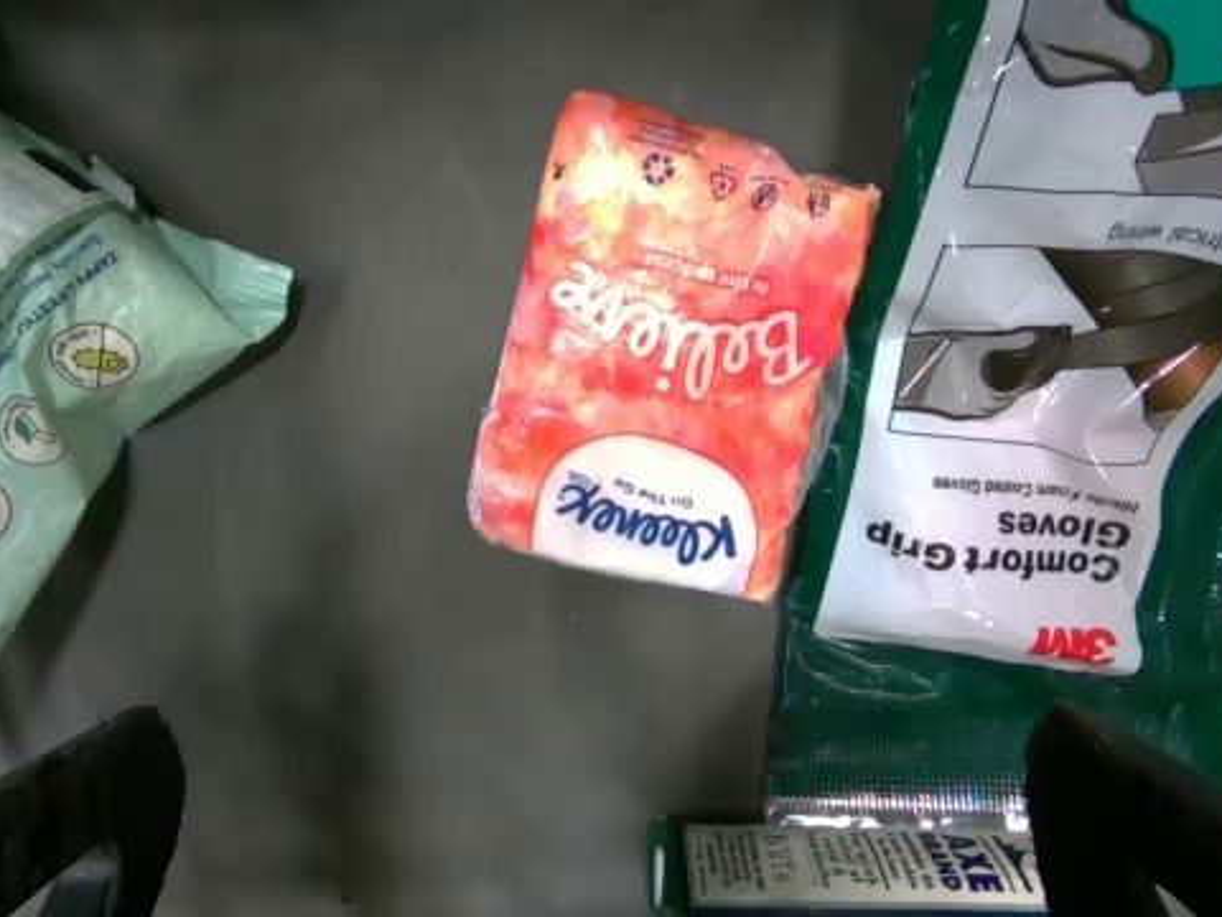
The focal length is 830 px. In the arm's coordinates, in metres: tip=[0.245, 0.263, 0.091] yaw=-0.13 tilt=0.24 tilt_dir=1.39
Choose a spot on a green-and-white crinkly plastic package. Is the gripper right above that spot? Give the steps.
Green-and-white crinkly plastic package: pixel (14, 314)
Going straight down, the gripper lands at: (598, 552)
Gap right in the picture ~ -0.088 m
Gap up in the picture ~ 0.048 m
Picture right, in the arm's axes = (cos(yaw), sin(yaw)) = (cos(-0.13), sin(-0.13)) = (0.992, -0.130)
Picture up, in the arm's axes = (-sin(yaw), cos(yaw)) = (0.130, 0.992)
Move = gap right * picture right + gap up * picture up = -0.088 * (0.992, -0.130) + 0.048 * (0.130, 0.992) = (-0.081, 0.059) m
New position = tip + move = (0.245, 0.263) + (-0.081, 0.059) = (0.164, 0.322) m
Distance to move = sqrt((-0.081)**2 + 0.059**2) = 0.100 m
Lined up (within 0.02 m)? 0.100 >= 0.02, so no
